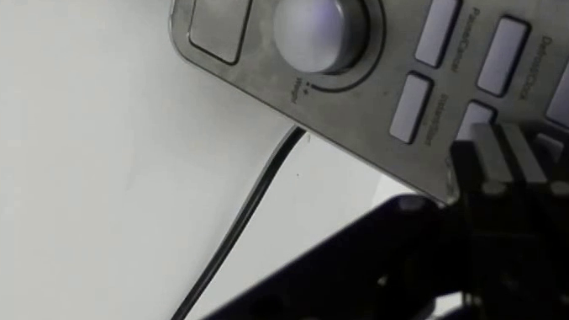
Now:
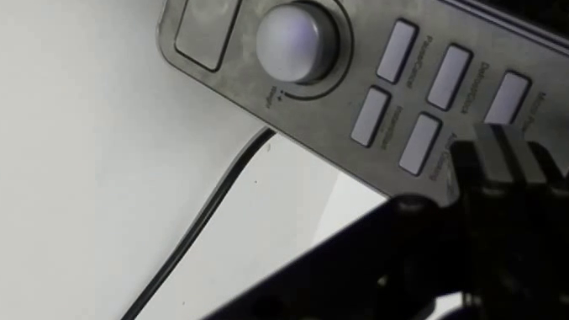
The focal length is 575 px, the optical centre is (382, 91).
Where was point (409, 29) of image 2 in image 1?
[451, 1]
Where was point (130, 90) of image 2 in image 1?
[149, 90]
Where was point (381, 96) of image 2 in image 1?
[421, 83]
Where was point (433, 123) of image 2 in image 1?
[486, 112]
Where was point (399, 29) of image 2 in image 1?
[439, 2]
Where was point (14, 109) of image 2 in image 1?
[20, 119]
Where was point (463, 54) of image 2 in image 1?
[519, 27]
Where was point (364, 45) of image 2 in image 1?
[398, 25]
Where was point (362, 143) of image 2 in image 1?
[403, 140]
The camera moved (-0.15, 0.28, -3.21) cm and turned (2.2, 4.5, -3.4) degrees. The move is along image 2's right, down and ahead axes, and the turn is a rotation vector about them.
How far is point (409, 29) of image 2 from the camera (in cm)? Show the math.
Match in image 1: (451, 1)
Lens distortion: small
With the camera's turn undone = (451, 1) rotated by (-2.2, -4.5, 3.4) degrees = (410, 27)
Disparity in y = 27 - 29 = -2 px, too small to triangulate
Estimated depth ≈ 20.4 cm
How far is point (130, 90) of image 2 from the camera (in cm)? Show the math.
Match in image 1: (149, 90)
Lens distortion: small
With the camera's turn undone = (149, 90) rotated by (-2.2, -4.5, 3.4) degrees = (94, 97)
Disparity in x = 94 - 130 = -36 px
Pixels from centre = 94 - 382 = -288 px
Depth = (focal length * move right - pixels from centre * move ahead) / disparity = (575 * (-0.15) - (-288) * (-3.21)) / (-36) = (-86.25 - 924.48) / (-36) = -1010.73 / (-36) = 28.1 cm
